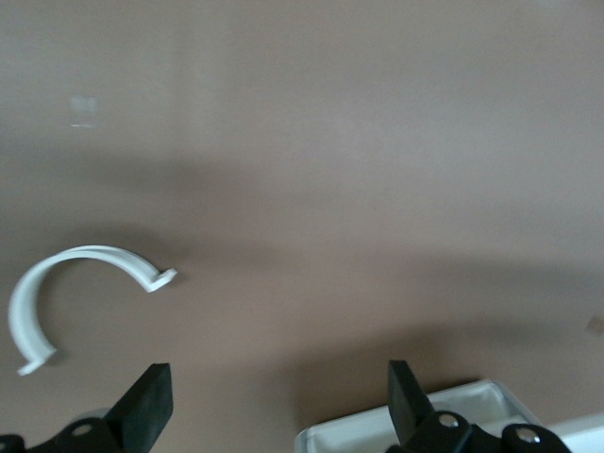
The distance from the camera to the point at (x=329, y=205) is 420 mm.
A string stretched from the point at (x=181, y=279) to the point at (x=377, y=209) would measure 242 mm.
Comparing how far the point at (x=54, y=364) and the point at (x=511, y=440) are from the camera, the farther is the point at (x=54, y=364).
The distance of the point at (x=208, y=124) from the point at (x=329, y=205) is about 159 mm.
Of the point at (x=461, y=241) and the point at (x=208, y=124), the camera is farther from the point at (x=461, y=241).
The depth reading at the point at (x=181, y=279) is 422 mm.
